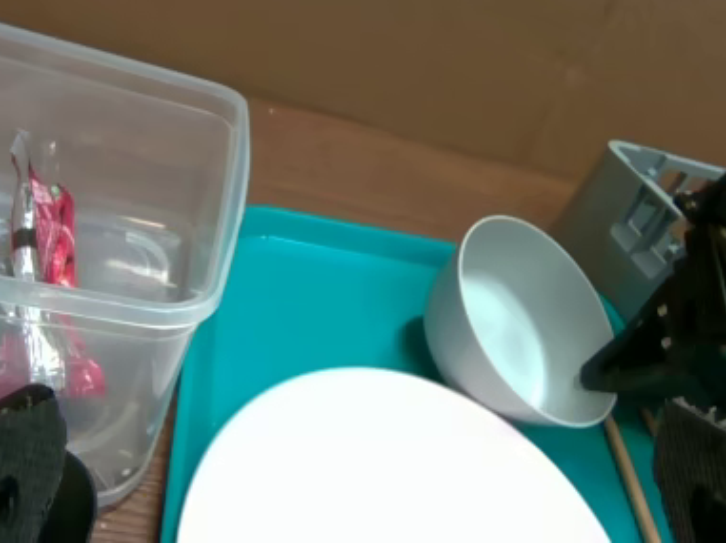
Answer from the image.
Question: left or right of the jaws: the chopstick @ [633, 486]
Tell me briefly.
Answer: Hmm, right.

Question: By how much should the gripper move forward to bring its tips level with the chopstick @ [633, 486]? Tell me briefly.
Answer: About 156 mm, forward only.

